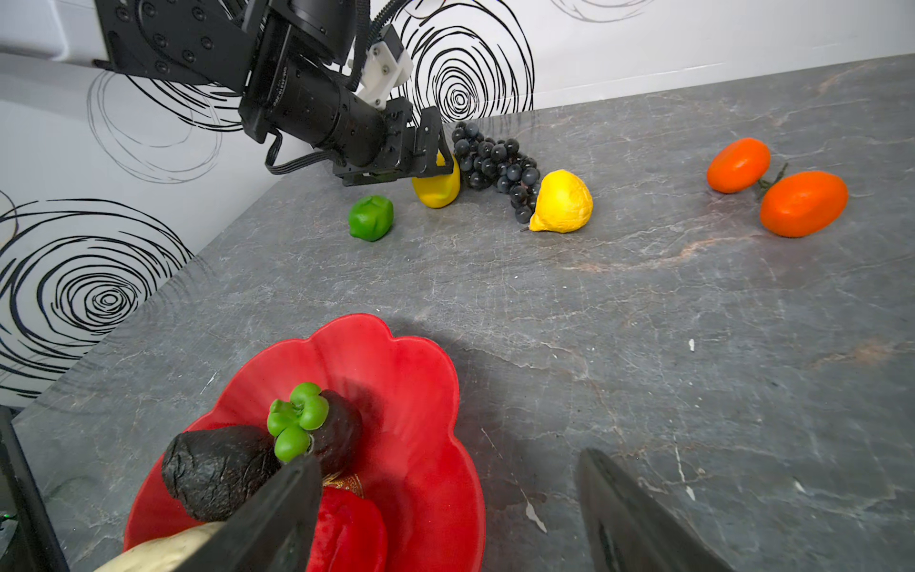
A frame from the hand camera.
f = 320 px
> Does the yellow lemon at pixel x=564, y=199 stay within the width that fits between gripper fingers opened to 9cm?
A. No B. Yes
B
> In the photo, compared with the yellow lemon, is the fruit bowl at pixel x=395, y=376 down or up?
A. down B. up
A
> right or left: where does the yellow lemon have to go to get to the fruit bowl at pixel x=395, y=376?
A. right B. left
B
